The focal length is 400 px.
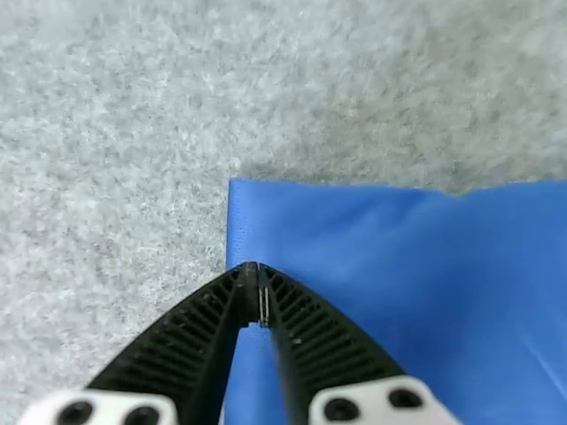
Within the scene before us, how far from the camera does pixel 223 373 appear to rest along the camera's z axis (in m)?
0.101

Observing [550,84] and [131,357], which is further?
[550,84]

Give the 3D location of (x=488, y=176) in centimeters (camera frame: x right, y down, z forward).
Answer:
(8.6, -1.3, 16.2)

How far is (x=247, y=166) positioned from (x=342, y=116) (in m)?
0.041

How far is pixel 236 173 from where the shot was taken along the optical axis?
157 mm

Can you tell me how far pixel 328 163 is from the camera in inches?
6.21

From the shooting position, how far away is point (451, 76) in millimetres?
154

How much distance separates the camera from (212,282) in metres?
0.117

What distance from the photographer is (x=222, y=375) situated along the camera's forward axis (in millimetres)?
99

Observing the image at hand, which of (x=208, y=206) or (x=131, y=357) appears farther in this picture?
(x=208, y=206)

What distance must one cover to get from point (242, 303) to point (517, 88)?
0.132 m

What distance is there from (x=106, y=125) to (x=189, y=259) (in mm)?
60

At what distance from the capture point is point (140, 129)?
5.96 inches

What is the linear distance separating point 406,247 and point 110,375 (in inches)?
4.06

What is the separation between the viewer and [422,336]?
14.5cm

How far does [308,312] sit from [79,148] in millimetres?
107

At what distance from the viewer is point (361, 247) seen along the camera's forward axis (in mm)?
144

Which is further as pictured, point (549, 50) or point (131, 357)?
point (549, 50)

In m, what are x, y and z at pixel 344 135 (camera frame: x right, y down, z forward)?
(0.028, -0.028, 0.156)

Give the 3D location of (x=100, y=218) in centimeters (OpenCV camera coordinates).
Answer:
(-6.7, 0.4, 15.8)

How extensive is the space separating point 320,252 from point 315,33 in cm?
8.0
